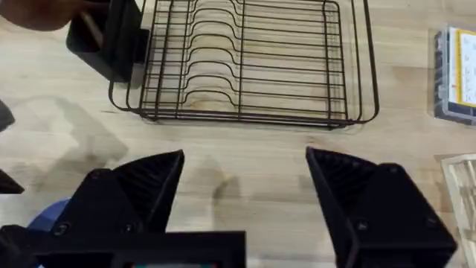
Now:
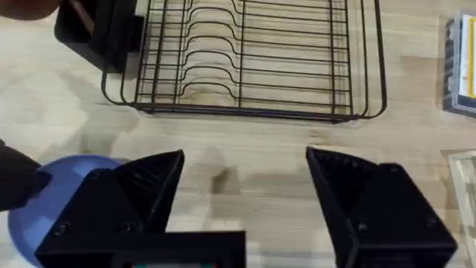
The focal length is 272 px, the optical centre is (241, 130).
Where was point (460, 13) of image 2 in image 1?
[447, 25]
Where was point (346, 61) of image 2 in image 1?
[340, 71]
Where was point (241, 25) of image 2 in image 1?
[240, 38]
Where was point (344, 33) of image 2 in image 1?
[338, 45]
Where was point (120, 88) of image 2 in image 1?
[126, 96]
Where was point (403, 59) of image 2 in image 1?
[395, 69]
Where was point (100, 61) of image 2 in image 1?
[108, 70]
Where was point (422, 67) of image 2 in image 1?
[413, 76]
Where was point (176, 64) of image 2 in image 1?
[179, 74]
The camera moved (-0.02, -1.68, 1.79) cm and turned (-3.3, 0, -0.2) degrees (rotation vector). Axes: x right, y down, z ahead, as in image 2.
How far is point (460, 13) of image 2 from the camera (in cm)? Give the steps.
In image 1: (447, 25)
Lens distortion: small
With the camera's turn undone = (447, 25) rotated by (3.3, 0, 0.2) degrees = (452, 7)
Disparity in x = 452 - 460 = -8 px, too small to triangulate
Depth ~ 51.7 cm
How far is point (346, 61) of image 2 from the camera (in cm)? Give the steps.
In image 1: (340, 71)
Lens distortion: small
With the camera's turn undone = (340, 71) rotated by (3.3, 0, 0.2) degrees = (342, 55)
Disparity in y = 55 - 61 = -6 px, too small to triangulate
Depth ~ 49.9 cm
